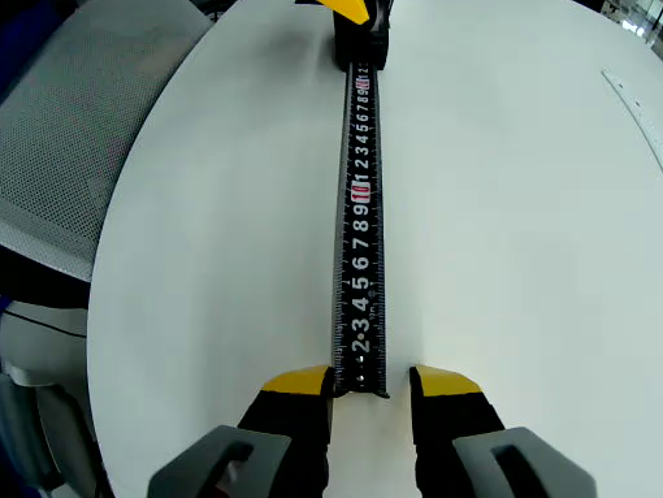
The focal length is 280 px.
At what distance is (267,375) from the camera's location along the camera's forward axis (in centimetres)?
13.8

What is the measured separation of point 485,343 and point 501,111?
0.567 feet

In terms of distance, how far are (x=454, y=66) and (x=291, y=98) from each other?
147 millimetres

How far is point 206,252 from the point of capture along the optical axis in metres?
0.168

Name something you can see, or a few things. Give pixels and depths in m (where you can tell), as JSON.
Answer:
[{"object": "numbered blade", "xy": [362, 219], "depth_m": 0.141}, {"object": "grey mesh chair", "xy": [68, 141]}, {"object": "case", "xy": [364, 29], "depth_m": 0.160}]

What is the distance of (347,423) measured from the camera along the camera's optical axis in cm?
12.3

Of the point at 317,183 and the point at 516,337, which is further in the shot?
the point at 317,183

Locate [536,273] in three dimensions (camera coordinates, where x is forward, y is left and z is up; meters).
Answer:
(0.128, -0.118, -0.016)

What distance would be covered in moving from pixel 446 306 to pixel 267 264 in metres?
0.102

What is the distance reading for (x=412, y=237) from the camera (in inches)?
5.83

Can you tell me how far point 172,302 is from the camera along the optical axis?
16.2cm

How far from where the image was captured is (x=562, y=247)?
0.128m

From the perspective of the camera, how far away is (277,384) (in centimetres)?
9.1

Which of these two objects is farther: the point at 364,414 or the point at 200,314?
the point at 200,314

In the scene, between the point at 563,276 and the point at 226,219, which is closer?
the point at 563,276

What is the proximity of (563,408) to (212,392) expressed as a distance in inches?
8.26

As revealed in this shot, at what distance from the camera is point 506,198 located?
0.145 m

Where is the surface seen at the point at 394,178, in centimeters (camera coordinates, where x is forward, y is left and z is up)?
(16.1, -3.8, 4.3)
